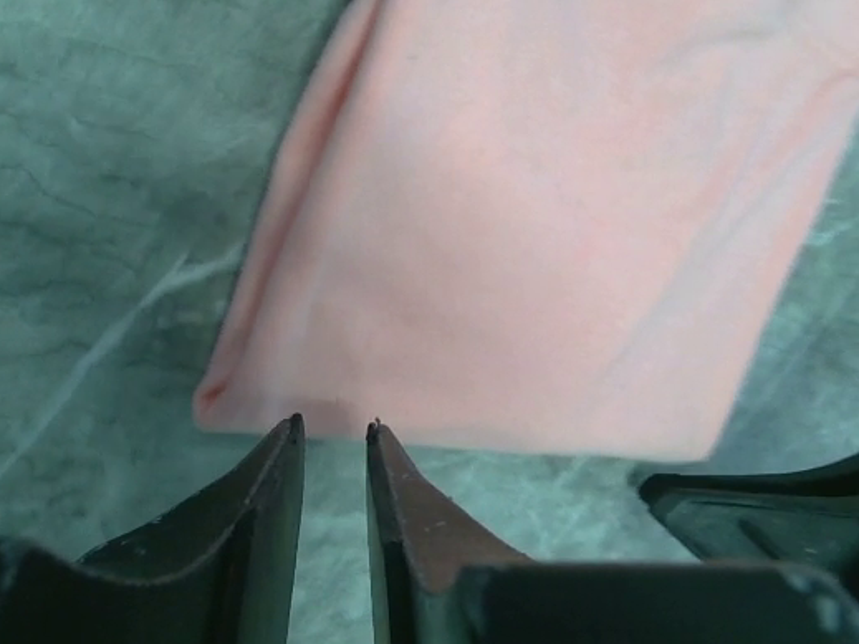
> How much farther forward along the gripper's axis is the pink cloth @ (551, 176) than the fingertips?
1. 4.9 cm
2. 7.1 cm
2.
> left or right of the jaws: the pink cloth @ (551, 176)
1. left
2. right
2.
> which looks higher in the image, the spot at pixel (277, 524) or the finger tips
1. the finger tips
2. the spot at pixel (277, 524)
1.
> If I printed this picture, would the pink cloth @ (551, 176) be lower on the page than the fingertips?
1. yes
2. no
2.
